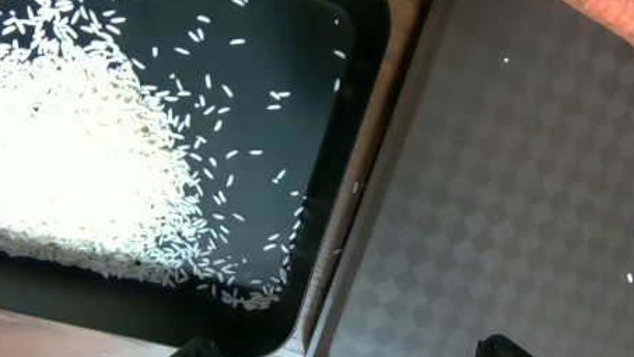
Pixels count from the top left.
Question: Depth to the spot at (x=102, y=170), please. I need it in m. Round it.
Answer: ~0.23 m.

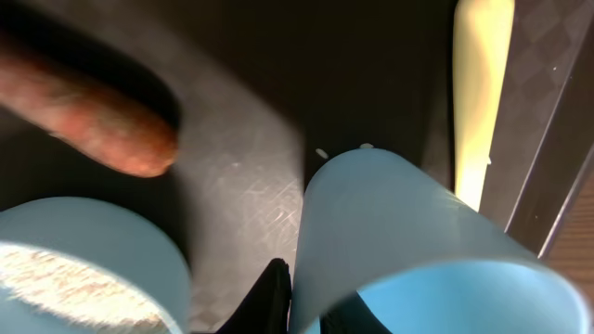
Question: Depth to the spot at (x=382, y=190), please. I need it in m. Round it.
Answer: ~0.10 m.

